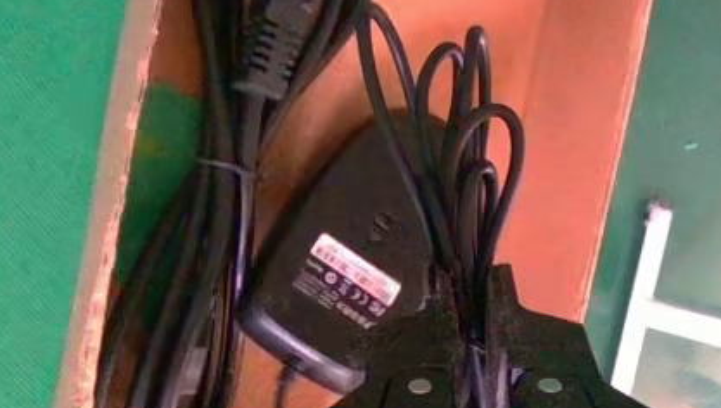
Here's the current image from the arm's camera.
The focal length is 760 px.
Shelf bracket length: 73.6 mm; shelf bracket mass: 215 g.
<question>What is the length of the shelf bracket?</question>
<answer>The shelf bracket is 73.6 mm long.</answer>
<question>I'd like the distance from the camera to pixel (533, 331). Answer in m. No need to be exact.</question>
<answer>About 0.13 meters</answer>
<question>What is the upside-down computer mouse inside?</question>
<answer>A cardboard box</answer>
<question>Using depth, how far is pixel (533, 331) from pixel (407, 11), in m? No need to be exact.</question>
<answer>About 0.20 meters</answer>
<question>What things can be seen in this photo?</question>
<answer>A cardboard box holding a black computer mouse and bundled black cables, with black gripper fingers at the bottom edge.</answer>
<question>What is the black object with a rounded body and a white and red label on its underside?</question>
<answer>It is a computer mouse lying upside down.</answer>
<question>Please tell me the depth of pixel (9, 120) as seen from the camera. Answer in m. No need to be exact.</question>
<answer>About 0.22 meters</answer>
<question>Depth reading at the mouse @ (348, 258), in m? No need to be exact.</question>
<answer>About 0.27 meters</answer>
